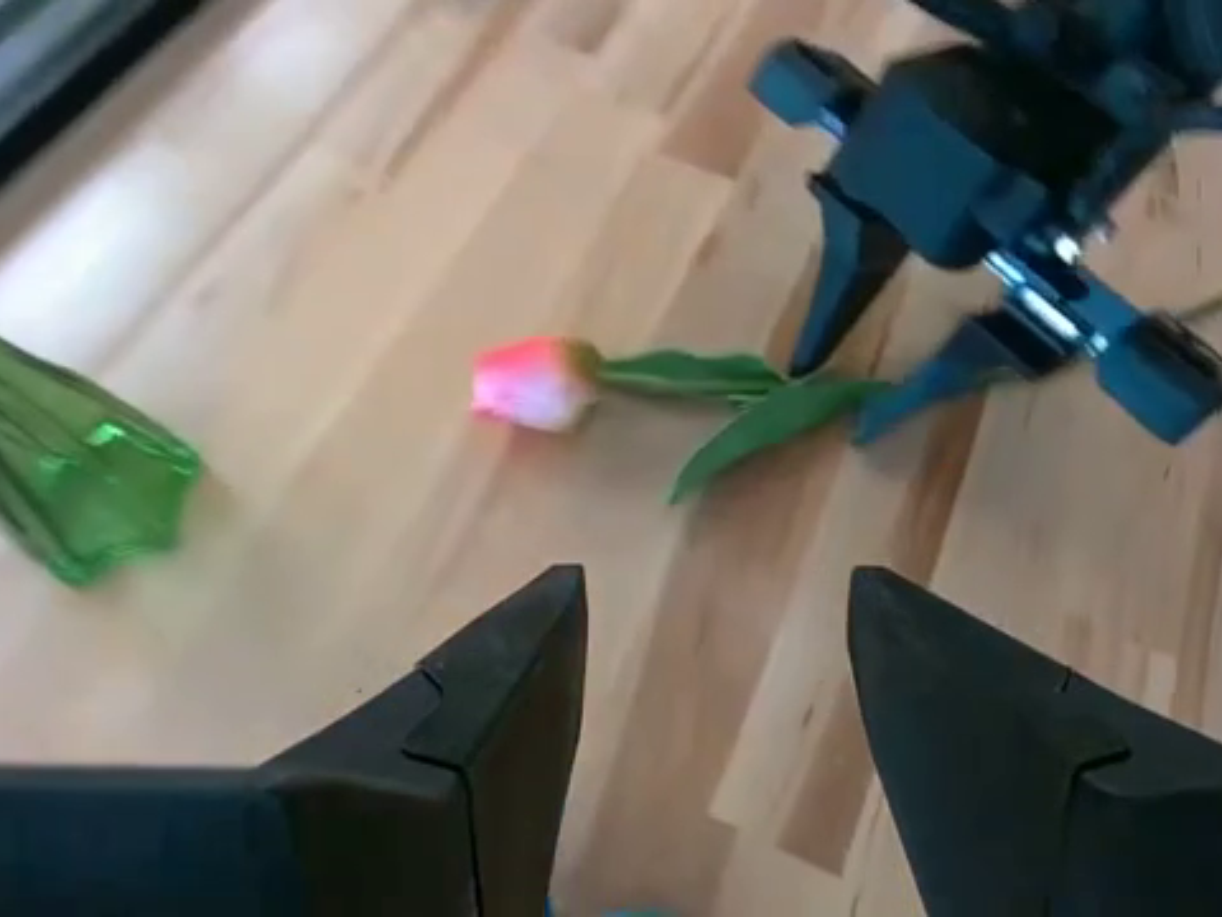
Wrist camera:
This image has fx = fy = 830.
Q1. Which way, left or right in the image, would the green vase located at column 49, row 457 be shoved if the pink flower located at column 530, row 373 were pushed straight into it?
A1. left

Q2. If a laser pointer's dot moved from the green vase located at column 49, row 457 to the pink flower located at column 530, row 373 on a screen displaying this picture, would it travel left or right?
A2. right

